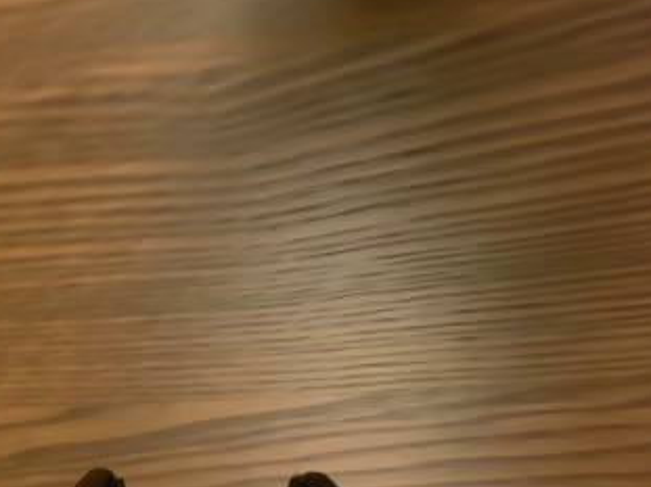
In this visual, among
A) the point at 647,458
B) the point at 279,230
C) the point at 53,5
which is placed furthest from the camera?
the point at 647,458

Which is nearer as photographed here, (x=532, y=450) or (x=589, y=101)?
(x=589, y=101)

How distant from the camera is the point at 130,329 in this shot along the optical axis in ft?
0.568

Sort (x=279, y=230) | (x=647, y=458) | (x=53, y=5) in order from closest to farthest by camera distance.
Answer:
(x=53, y=5)
(x=279, y=230)
(x=647, y=458)

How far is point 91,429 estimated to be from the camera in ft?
0.634

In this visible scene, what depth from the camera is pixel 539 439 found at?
18.6cm

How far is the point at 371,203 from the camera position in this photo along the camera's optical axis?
15.2 centimetres

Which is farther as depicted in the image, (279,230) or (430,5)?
(279,230)

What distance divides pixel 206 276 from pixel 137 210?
24mm

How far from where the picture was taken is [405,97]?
14.0 cm

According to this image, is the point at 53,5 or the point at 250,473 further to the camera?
the point at 250,473

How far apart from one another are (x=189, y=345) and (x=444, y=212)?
0.073 m

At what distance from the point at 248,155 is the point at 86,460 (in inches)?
4.59

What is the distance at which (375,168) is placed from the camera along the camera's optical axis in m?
0.148

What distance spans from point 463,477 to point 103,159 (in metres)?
0.129

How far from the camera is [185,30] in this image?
133 millimetres

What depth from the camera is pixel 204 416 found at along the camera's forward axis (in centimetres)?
18.8

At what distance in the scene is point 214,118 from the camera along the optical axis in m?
0.143

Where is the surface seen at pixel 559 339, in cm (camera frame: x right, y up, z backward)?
(5.3, -2.2, -16.9)

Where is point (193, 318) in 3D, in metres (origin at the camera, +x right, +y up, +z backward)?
(-0.034, -0.019, -0.170)

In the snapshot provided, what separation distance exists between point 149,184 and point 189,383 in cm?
6.0

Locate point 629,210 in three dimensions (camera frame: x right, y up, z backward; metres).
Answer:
(0.061, 0.007, -0.151)
